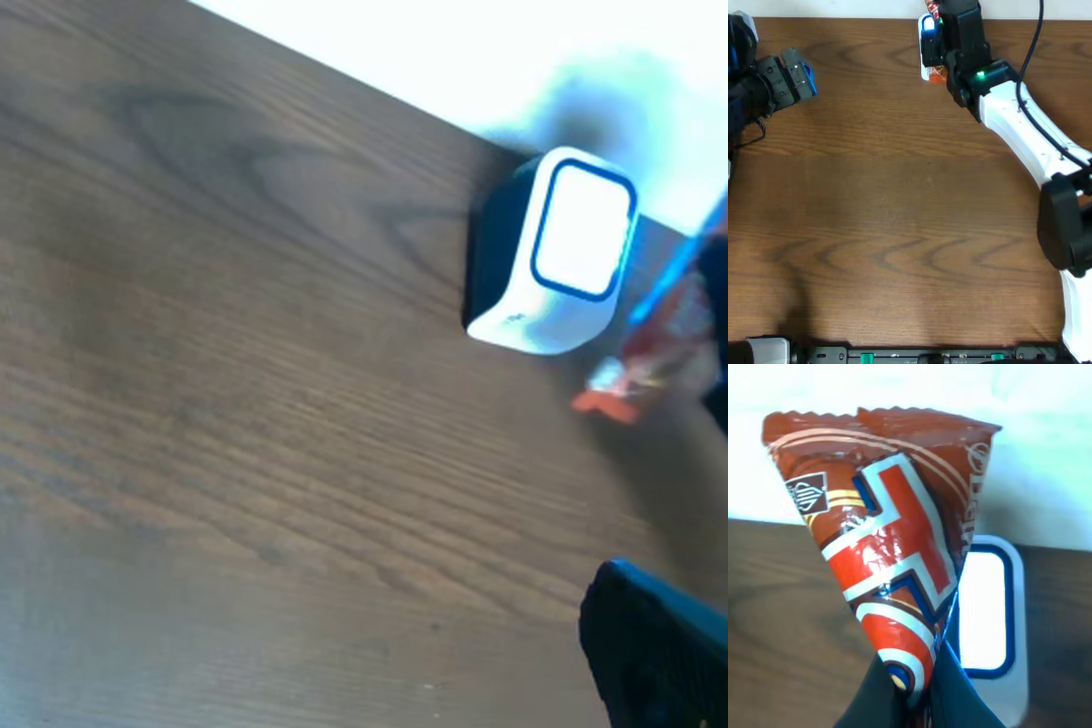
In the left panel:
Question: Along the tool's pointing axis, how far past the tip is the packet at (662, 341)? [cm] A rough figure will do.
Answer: For the fingertips to be even with the packet at (662, 341), the arm must advance 25 cm.

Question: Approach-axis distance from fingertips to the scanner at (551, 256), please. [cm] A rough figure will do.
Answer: Projected onto the approach axis, the distance from the fingertips to the scanner at (551, 256) comes to 35 cm.

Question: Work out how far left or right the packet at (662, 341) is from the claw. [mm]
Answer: Taken left-right from the claw, the packet at (662, 341) is located 211 mm right.

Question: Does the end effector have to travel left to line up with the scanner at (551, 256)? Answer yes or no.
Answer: no

